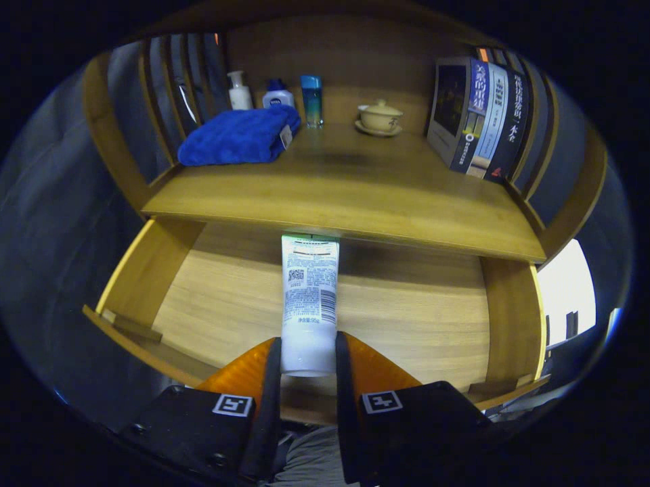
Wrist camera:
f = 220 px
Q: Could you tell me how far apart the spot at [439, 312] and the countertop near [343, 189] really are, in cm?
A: 22.2 cm.
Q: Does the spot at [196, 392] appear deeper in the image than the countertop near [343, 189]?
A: No.
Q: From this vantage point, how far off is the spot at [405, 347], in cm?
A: 23.2 cm.
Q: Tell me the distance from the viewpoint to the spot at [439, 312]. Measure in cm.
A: 25.9 cm.
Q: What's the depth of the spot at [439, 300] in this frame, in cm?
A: 27.0 cm.
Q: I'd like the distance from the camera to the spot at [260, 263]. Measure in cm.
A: 31.1 cm.
